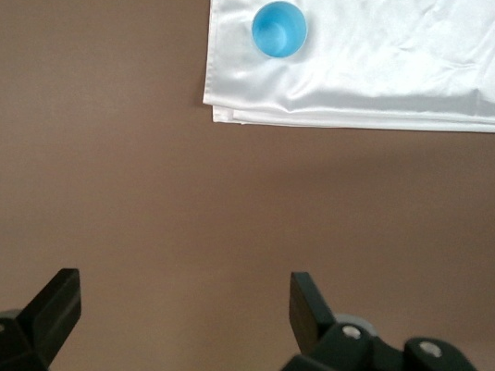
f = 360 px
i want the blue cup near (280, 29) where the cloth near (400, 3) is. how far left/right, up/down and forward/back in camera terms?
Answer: 8 in to the right, 2 in up, 1 in forward
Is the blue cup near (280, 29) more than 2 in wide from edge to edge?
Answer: yes
